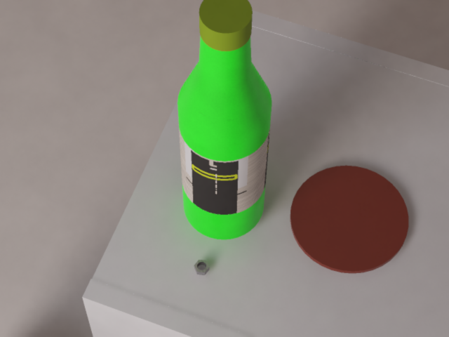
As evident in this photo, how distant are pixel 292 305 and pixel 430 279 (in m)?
0.102

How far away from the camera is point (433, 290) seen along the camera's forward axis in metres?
0.777

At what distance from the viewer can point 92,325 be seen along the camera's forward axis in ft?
2.683

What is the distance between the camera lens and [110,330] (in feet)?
2.665

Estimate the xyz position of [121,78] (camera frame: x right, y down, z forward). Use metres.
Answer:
(-0.115, -0.101, 1.215)

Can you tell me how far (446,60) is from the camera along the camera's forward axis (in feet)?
4.035

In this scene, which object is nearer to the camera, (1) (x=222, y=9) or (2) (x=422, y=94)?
(1) (x=222, y=9)

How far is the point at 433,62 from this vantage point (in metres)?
1.228

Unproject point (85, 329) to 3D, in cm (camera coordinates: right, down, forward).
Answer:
(-13.7, 15.8, 106.8)

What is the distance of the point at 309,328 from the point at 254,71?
0.203m

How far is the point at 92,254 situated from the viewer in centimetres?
110.8

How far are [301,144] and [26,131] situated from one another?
440mm

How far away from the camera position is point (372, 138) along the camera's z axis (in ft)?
2.755

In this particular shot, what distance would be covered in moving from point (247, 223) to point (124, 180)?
386 mm

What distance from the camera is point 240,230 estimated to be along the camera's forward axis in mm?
789

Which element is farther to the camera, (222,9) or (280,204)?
(280,204)

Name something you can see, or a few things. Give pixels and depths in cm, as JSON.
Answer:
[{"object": "nut", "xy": [198, 264], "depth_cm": 78.4}, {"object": "bottle", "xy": [224, 126], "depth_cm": 66.7}]

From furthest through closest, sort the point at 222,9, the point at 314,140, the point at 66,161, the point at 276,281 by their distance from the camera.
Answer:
the point at 66,161, the point at 314,140, the point at 276,281, the point at 222,9
